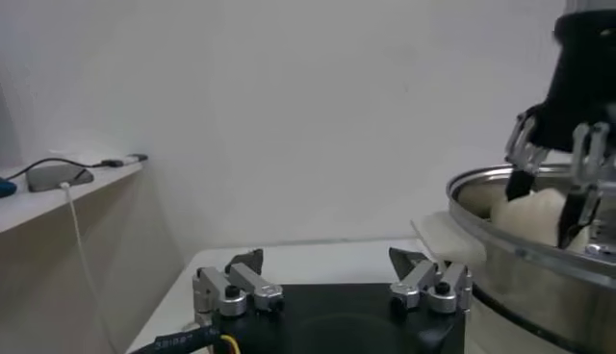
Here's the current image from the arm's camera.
point 346,163 distance to camera ... 68 cm
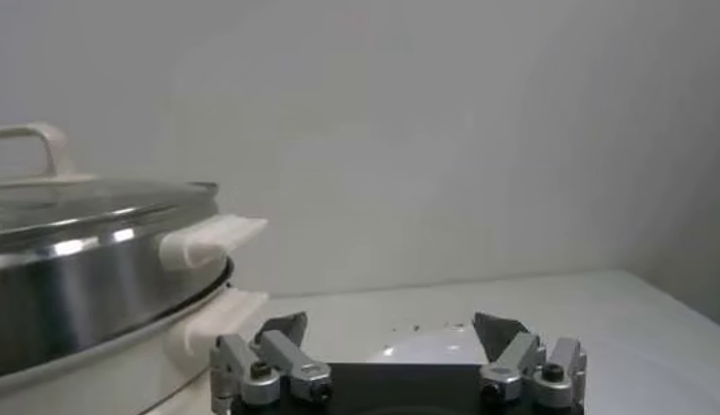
point 672,115 distance to camera ... 65 cm
